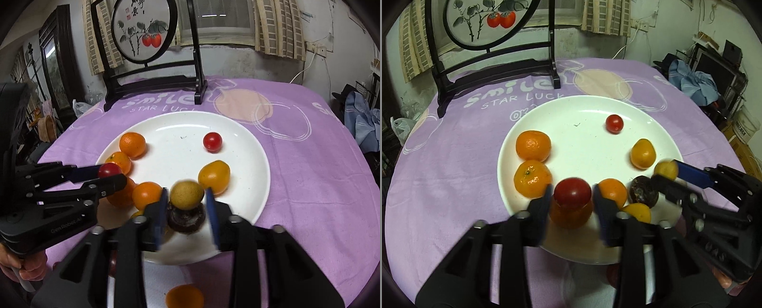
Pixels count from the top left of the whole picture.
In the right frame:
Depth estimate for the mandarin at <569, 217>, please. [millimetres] About 125 millimetres.
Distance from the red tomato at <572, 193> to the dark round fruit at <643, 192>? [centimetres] It comes to 9.4 centimetres.
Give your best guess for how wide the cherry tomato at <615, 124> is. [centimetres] Close to 3.0 centimetres.
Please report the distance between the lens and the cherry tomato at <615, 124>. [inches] Its depth is about 8.6 inches.
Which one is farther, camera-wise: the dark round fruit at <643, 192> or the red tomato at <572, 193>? the dark round fruit
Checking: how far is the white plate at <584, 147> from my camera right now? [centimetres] Its depth is about 21.8 centimetres.
